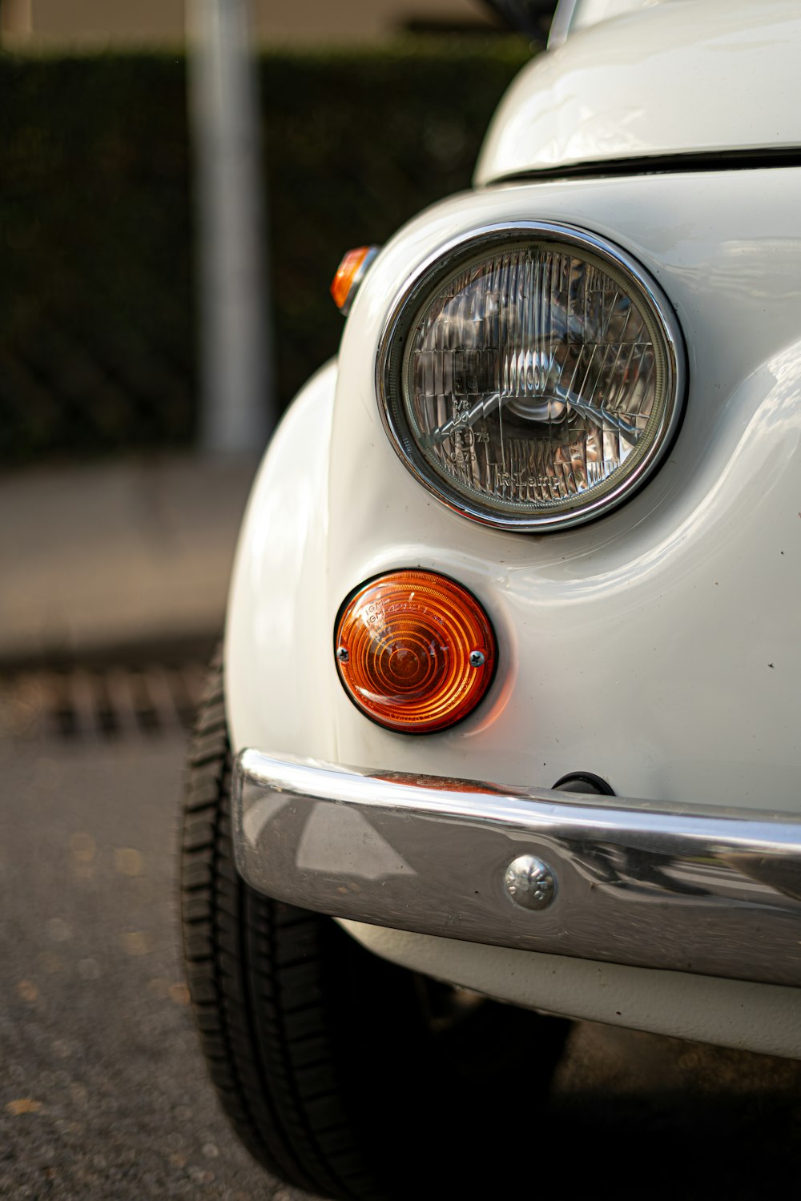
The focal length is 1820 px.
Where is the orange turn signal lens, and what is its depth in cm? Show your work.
Pixel: (414, 651)
Opposite edges: (365, 584), (462, 717)
Apparent size = sqrt((462 - 365)^2 + (717 - 584)^2) = 165 px
Real size ≈ 9.1 cm
Distance from the camera = focal length * real size / apparent size = 1820 * 9.1 / 165 = 100.4 cm
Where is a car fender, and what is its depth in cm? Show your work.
Pixel: (286, 591)
Opposite edges: (275, 746), (326, 364)
Apparent size = sqrt((326 - 275)^2 + (746 - 364)^2) = 385 px
Real size ≈ 23.6 cm
Distance from the camera = focal length * real size / apparent size = 1820 * 23.6 / 385 = 111.6 cm
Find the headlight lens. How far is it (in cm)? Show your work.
Pixel: (532, 377)
Opposite edges: (421, 480), (640, 269)
Apparent size = sqrt((640 - 421)^2 + (480 - 269)^2) = 304 px
Real size ≈ 16.3 cm
Distance from the camera = focal length * real size / apparent size = 1820 * 16.3 / 304 = 97.6 cm
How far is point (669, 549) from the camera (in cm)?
96.5
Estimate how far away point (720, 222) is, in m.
0.966
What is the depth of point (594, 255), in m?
0.959
